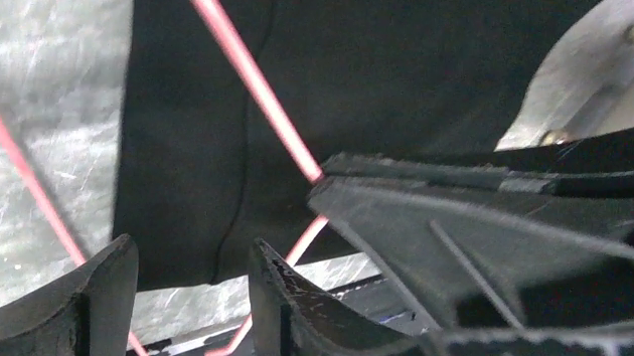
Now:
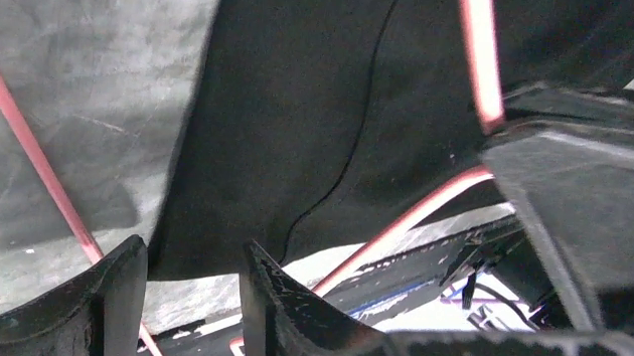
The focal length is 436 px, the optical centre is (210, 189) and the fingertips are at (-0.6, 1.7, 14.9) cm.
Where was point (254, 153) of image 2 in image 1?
[170, 192]
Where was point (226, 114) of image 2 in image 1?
[144, 163]
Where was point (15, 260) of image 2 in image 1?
[7, 274]
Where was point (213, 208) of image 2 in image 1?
[152, 233]
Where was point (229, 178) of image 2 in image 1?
[157, 210]
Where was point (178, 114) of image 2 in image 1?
[111, 165]
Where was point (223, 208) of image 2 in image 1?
[159, 233]
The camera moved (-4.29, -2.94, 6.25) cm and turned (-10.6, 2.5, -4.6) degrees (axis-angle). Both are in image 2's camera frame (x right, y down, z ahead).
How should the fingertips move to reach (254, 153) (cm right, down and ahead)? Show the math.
In image 1: (170, 192)
Lens distortion: small
With the camera's turn undone = (170, 192) rotated by (10.6, -2.5, 4.6) degrees = (153, 106)
Disparity in x = 153 - 254 = -101 px
Pixels from centre = 153 - 210 = -57 px
Depth = (focal length * move right - pixels from centre * move ahead) / disparity = (436 * (-4.29) - (-57) * 6.25) / (-101) = (-1870.44 - (-356.25)) / (-101) = -1514.19 / (-101) = 15.0 cm
Right of the camera = (x - centre x) * depth / focal length = (254 - 210) * 15.0 / 436 = 1.5 cm
Down from the camera = (y - centre y) * depth / focal length = (153 - 189) * 15.0 / 436 = -1.2 cm
From the fingertips = (right, down, depth) - fingertips = (1.5, -1.2, 15.0) - (-0.6, 1.7, 14.9) = (2.1, -2.9, 0.1) cm
Would the fingertips close on that exact spot? no
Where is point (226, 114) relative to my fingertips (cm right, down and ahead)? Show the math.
In image 1: (144, 163)
Lens distortion: small
With the camera's turn undone = (144, 163) rotated by (10.6, -2.5, 4.6) degrees = (128, 73)
Disparity in x = 128 - 226 = -98 px
Pixels from centre = 128 - 210 = -82 px
Depth = (focal length * move right - pixels from centre * move ahead) / disparity = (436 * (-4.29) - (-82) * 6.25) / (-98) = (-1870.44 - (-512.5)) / (-98) = -1357.94 / (-98) = 13.9 cm
Right of the camera = (x - centre x) * depth / focal length = (226 - 210) * 13.9 / 436 = 0.5 cm
Down from the camera = (y - centre y) * depth / focal length = (114 - 189) * 13.9 / 436 = -2.4 cm
From the fingertips = (right, down, depth) - fingertips = (0.5, -2.4, 13.9) - (-0.6, 1.7, 14.9) = (1.1, -4.1, -1.0) cm
Would the fingertips close on that exact spot? no
